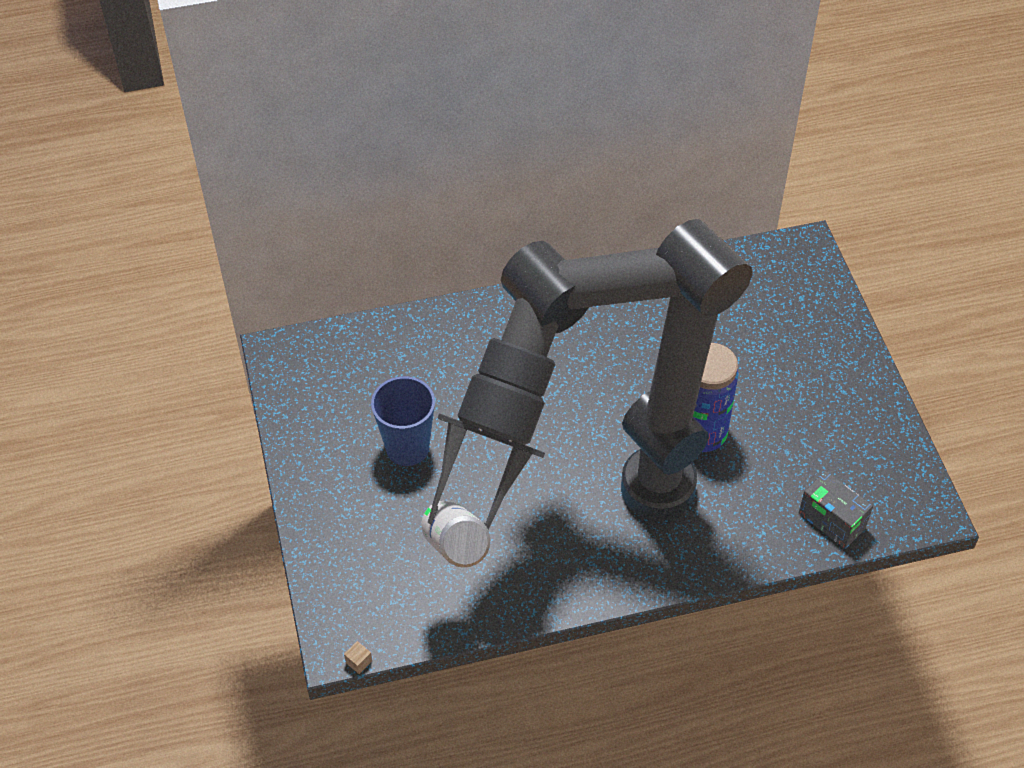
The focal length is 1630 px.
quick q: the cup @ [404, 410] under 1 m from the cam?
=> no
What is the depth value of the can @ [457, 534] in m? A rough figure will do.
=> 1.6 m
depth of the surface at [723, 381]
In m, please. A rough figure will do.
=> 1.9 m
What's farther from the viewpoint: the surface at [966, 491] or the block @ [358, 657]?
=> the surface at [966, 491]
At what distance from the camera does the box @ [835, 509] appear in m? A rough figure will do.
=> 1.9 m
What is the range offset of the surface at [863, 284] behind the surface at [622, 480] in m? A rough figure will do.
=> 1.1 m
